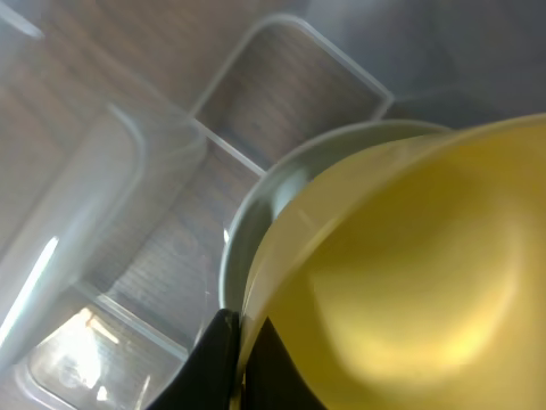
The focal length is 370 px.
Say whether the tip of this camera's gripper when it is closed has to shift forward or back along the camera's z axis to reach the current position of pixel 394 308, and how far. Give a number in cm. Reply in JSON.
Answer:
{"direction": "forward", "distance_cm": 4.2}

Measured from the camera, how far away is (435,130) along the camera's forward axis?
19.4cm

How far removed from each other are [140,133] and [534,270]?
0.17m

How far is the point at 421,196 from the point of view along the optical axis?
0.13m

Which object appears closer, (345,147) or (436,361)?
(436,361)

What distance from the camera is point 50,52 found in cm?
16.9

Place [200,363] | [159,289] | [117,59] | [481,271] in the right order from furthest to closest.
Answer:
[159,289], [117,59], [481,271], [200,363]

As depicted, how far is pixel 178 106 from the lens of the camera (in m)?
0.18

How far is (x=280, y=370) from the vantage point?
6.3 cm

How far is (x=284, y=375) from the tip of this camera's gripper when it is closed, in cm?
3.5

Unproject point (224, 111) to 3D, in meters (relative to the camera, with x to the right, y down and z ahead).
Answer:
(-0.024, -0.047, 0.182)

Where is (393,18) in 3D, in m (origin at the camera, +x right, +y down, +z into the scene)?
(0.058, -0.090, 0.184)

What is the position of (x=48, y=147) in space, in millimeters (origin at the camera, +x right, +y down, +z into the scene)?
(-114, -29, 176)

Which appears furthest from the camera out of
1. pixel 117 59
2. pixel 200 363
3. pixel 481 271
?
pixel 117 59

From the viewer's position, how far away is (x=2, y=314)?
187mm

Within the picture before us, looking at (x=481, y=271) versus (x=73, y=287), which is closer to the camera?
(x=481, y=271)

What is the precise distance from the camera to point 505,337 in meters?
0.14

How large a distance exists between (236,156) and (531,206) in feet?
0.40

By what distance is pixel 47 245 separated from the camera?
0.18 metres

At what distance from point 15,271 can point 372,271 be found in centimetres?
18.0

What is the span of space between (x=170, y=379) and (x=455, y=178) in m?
0.18

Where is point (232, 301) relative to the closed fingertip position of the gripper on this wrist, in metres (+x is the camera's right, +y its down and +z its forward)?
(-0.012, 0.017, 0.101)

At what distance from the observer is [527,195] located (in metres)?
0.12

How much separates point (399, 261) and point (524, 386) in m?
0.06

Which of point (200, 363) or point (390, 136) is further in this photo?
point (390, 136)

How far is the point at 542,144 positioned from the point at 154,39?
0.16m

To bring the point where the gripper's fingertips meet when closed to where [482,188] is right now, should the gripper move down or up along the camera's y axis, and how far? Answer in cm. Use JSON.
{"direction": "up", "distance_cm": 4.0}
